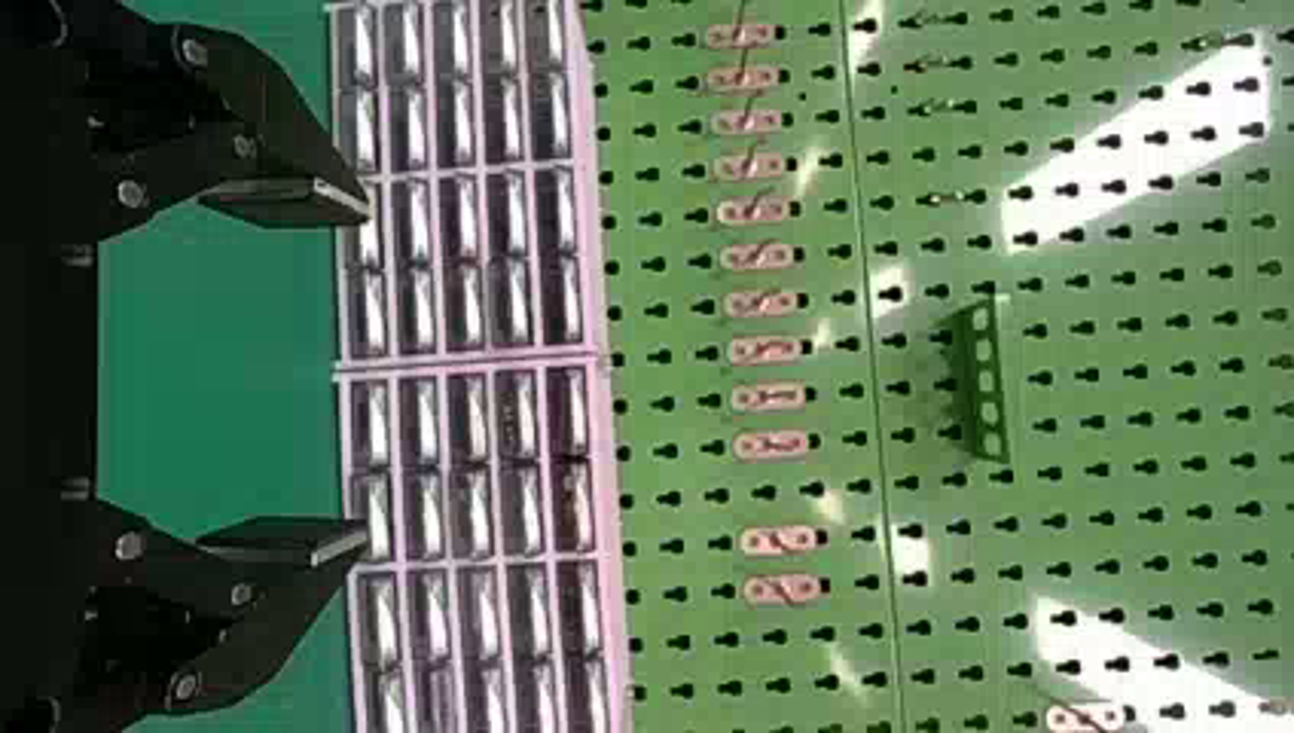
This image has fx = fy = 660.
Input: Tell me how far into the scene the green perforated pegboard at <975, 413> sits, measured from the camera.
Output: 26.2 inches
